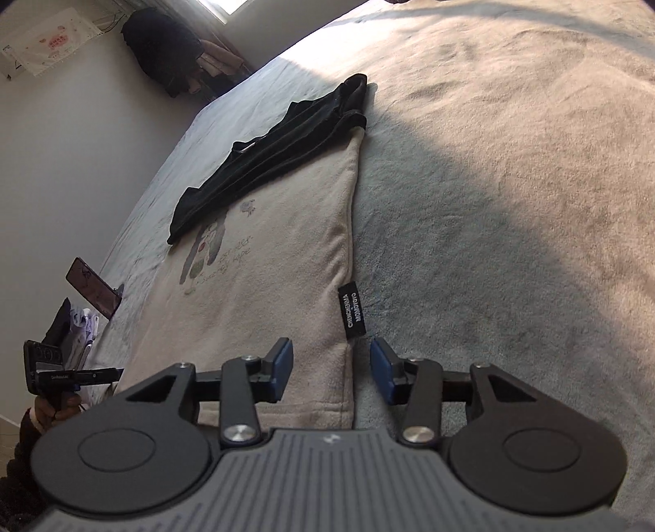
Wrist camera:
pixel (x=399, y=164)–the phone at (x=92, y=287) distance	727 millimeters
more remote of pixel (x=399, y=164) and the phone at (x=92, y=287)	The phone at (x=92, y=287)
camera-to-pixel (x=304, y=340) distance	188 millimeters
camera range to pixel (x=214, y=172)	592 millimeters
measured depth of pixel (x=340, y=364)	162 millimeters
